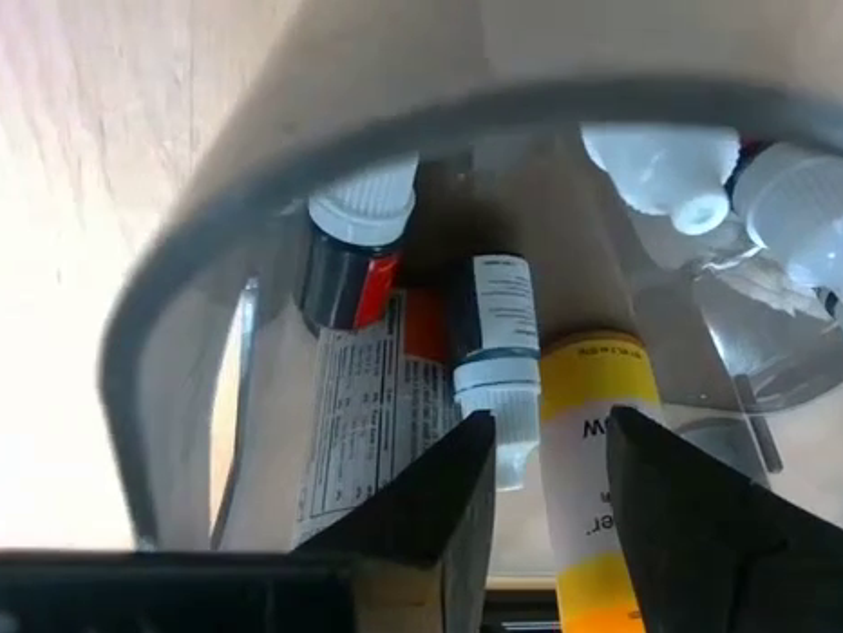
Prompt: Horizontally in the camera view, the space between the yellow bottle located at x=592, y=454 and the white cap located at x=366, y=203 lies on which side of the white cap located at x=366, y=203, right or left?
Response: Right.

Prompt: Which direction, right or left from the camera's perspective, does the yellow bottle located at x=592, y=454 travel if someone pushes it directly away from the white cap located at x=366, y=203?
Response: Right.

